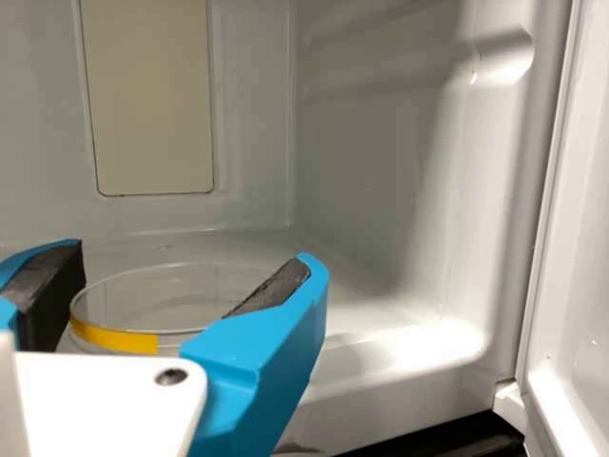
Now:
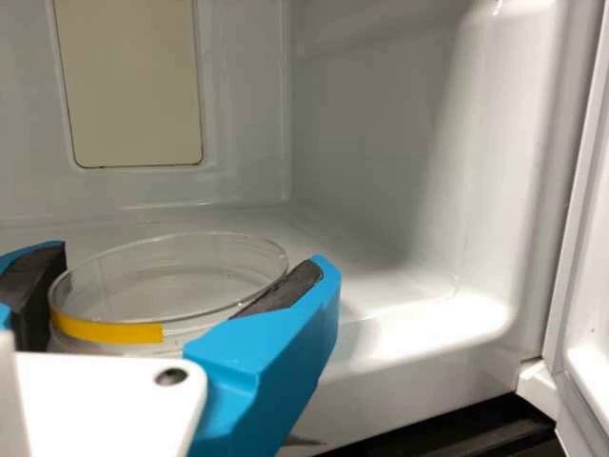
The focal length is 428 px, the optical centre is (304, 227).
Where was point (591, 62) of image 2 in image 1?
[550, 130]
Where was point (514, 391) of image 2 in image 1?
[491, 409]
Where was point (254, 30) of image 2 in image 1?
[263, 72]
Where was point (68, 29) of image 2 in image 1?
[94, 72]
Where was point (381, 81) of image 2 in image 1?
[377, 127]
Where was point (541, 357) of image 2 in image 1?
[514, 379]
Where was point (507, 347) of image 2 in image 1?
[484, 369]
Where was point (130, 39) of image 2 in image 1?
[151, 81]
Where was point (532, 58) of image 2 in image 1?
[501, 124]
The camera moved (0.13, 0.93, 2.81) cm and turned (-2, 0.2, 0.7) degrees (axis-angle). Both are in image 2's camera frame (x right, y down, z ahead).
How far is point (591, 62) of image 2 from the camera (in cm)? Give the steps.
Same point in image 1: (550, 130)
Lens distortion: small
Corrected for the turn = (550, 130) rotated by (2, -0.2, -0.7) degrees = (549, 111)
Parallax in y = 111 - 62 = 49 px
Pixels from centre = 111 - 227 = -116 px
Depth = (focal length × move down - pixels from centre × move ahead) / parallax = (428 × 0.93 - (-116) × 2.81) / 49 = (398.04 - (-325.96)) / 49 = 724 / 49 = 14.8 cm
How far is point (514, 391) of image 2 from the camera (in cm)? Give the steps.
Same point in image 1: (491, 409)
Lens distortion: small
Corrected for the turn = (491, 409) rotated by (2, -0.2, -0.7) degrees = (489, 389)
Parallax in x = 489 - 514 = -25 px
Pixels from centre = 489 - 304 = 185 px
Depth = (focal length × move right - pixels from centre × move ahead) / parallax = (428 × 0.13 - 185 × 2.81) / (-25) = (55.64 - 519.85) / (-25) = -464.21 / (-25) = 18.6 cm
